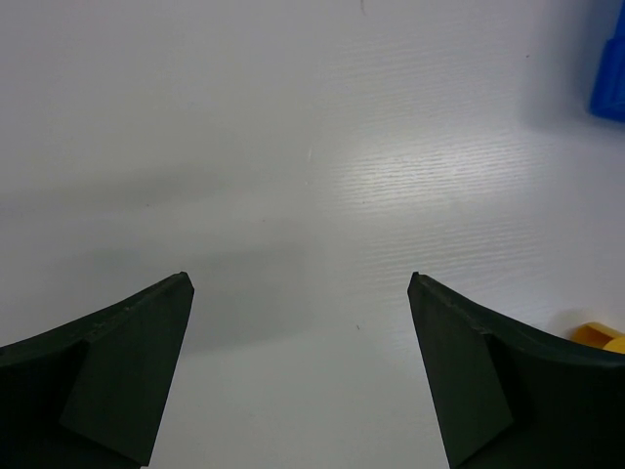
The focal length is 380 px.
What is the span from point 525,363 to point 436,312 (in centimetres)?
5.0

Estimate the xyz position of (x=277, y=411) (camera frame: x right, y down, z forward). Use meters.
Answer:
(-0.030, 0.140, 0.301)

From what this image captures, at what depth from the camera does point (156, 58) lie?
0.874 feet

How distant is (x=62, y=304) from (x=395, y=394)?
26.5 cm

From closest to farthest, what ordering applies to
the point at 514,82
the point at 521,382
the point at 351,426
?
the point at 521,382, the point at 514,82, the point at 351,426

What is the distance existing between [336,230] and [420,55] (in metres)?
0.142

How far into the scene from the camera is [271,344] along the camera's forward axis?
0.967 ft

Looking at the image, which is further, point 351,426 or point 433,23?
point 351,426

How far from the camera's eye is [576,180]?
29.8 centimetres

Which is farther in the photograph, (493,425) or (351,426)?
(351,426)

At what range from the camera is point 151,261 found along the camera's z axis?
0.282 metres

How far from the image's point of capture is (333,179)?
11.19 inches

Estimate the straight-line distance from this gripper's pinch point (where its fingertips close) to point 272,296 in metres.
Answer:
0.146

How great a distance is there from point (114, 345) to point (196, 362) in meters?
0.214

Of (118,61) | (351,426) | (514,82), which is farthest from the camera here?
(351,426)

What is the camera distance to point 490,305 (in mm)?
304

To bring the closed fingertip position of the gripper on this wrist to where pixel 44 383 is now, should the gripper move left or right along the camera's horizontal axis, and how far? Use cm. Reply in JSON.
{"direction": "left", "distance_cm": 4.4}

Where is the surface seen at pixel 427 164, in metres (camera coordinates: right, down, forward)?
(0.084, -0.053, 0.288)

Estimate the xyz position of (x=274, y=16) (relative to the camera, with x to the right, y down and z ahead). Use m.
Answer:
(-0.029, -0.155, 0.269)

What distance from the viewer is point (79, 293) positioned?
0.280 meters

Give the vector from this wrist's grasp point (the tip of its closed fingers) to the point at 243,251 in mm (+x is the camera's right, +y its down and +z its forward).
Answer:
(-47, -6, 136)

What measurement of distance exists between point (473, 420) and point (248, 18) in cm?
27.8

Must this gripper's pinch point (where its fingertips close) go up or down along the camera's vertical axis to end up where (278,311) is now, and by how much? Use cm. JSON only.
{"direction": "down", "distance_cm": 4.0}

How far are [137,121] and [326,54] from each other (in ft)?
0.471

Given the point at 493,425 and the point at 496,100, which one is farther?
the point at 496,100

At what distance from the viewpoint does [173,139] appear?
0.273m

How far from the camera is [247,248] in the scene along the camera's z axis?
0.285 meters
